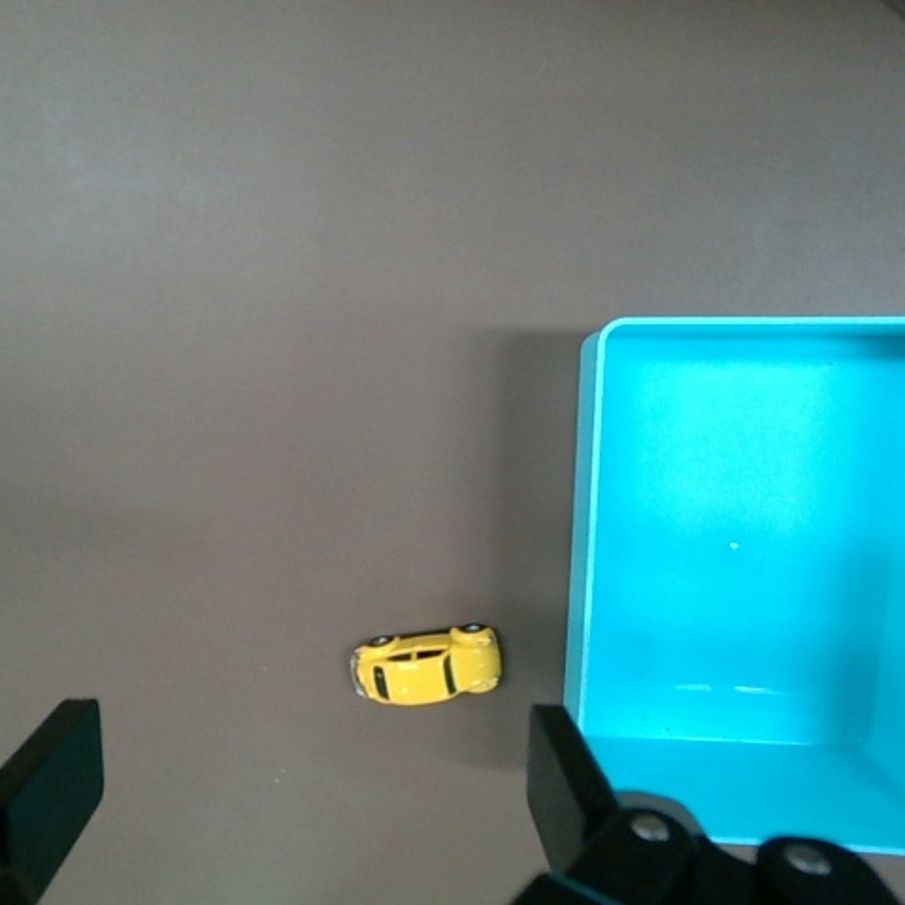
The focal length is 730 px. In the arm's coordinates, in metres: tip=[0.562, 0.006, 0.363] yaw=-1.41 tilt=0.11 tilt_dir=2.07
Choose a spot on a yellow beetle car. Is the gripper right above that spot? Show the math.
Yellow beetle car: at (430, 668)
Where the gripper would land: (403, 459)
Error right in the picture ≈ 0.020 m
Error up in the picture ≈ -0.145 m
Picture right, in the arm's axes = (cos(yaw), sin(yaw)) = (cos(-1.41), sin(-1.41)) = (0.160, -0.987)
Picture up, in the arm's axes = (-sin(yaw), cos(yaw)) = (0.987, 0.160)
Move = error right × picture right + error up × picture up = 0.020 × (0.160, -0.987) + (-0.145) × (0.987, 0.160) = (-0.140, -0.043) m
Goal = tip + move = (0.562, 0.006) + (-0.140, -0.043) = (0.422, -0.037) m
Distance to move = √((-0.140)² + (-0.043)²) = 0.146 m
Lined up (within 0.02 m)? 0.146 ≥ 0.02, so no
